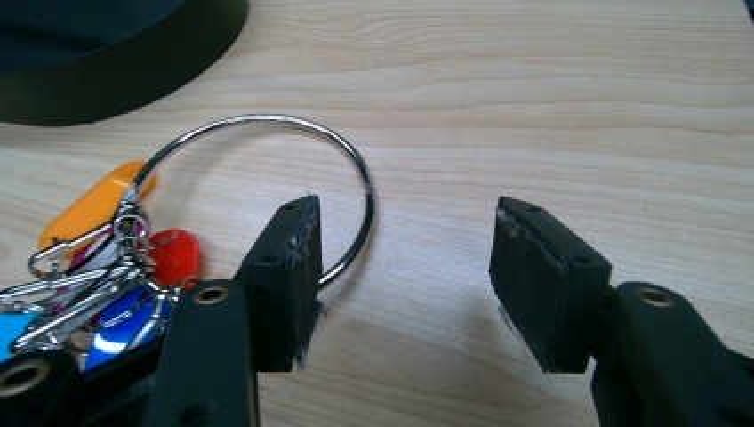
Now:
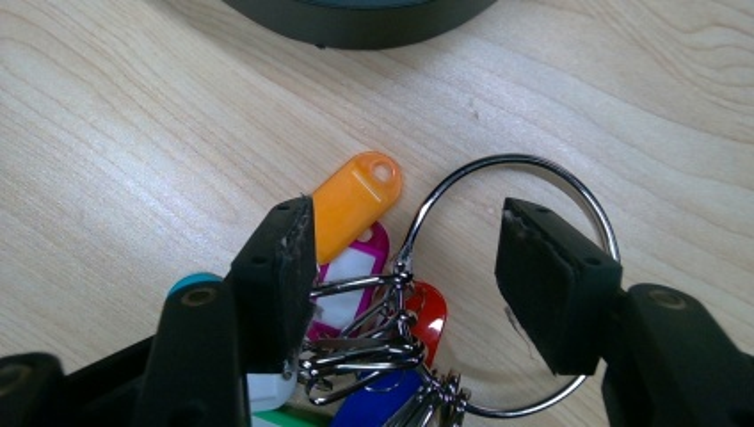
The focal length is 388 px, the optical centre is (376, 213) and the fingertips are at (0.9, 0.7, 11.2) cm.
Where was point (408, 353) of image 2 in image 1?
[130, 268]
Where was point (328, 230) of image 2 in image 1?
[78, 221]
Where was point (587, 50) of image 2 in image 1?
[289, 59]
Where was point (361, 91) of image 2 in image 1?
[124, 135]
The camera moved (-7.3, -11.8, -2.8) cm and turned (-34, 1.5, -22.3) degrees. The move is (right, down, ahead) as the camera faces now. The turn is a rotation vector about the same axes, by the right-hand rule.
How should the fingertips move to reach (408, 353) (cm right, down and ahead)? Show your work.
In image 1: (130, 268)
Lens distortion: small
Without the rotation = (130, 268) rotated by (34, -1.5, 22.3) degrees = (115, -100)
Parallax in y = -100 - 353 = -453 px
Pixels from centre = -100 - 213 = -313 px
Depth = (focal length · move down - pixels from centre · move ahead) / parallax = (388 · (-11.8) - (-313) · (-2.8)) / (-453) = (-4578.4 - 876.4) / (-453) = -5454.8 / (-453) = 12.0 cm
Right of the camera = (x - centre x) · depth / focal length = (408 - 376) · 12.0 / 388 = 1.0 cm
Down from the camera = (y - centre y) · depth / focal length = (353 - 213) · 12.0 / 388 = 4.3 cm
From the fingertips = (right, down, depth) - fingertips = (1.0, 4.3, 12.0) - (0.9, 0.7, 11.2) = (0.1, 3.6, 0.8) cm
If I closed now, would that point be between the fingertips? no
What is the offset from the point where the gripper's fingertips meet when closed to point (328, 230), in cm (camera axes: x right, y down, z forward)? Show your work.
In image 1: (78, 221)
Lens distortion: small
Without the rotation = (78, 221) rotated by (34, -1.5, 22.3) degrees = (44, -209)
Parallax in y = -209 - 230 = -439 px
Pixels from centre = -209 - 213 = -422 px
Depth = (focal length · move down - pixels from centre · move ahead) / parallax = (388 · (-11.8) - (-422) · (-2.8)) / (-439) = (-4578.4 - 1181.6) / (-439) = -5760 / (-439) = 13.1 cm
Right of the camera = (x - centre x) · depth / focal length = (328 - 376) · 13.1 / 388 = -1.6 cm
Down from the camera = (y - centre y) · depth / focal length = (230 - 213) · 13.1 / 388 = 0.6 cm
From the fingertips = (right, down, depth) - fingertips = (-1.6, 0.6, 13.1) - (0.9, 0.7, 11.2) = (-2.5, -0.1, 1.9) cm
If I closed now, would that point be between the fingertips? no
